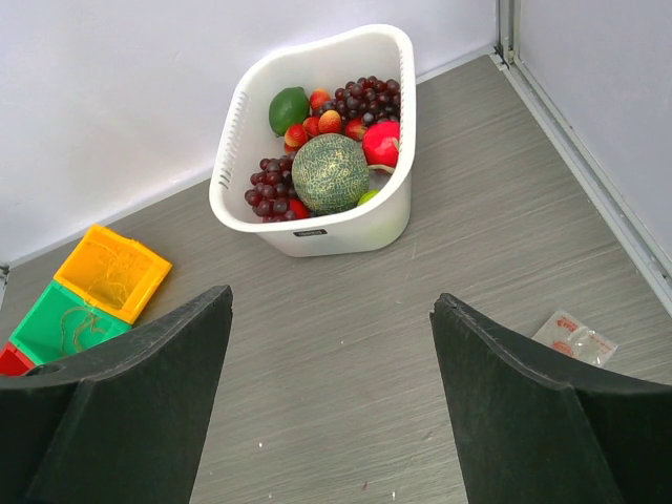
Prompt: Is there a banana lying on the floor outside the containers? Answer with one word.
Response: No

Prompt: Is the green tray located at x=65, y=323 further away from the camera than the spot at x=189, y=486?
Response: Yes.

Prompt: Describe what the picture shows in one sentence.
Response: Two dark gripper fingers reach over a grey wood-look surface with a white tub of assorted fruit, some small colourful bins and a clear packet with red print, beside pale walls.

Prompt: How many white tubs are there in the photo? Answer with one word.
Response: One

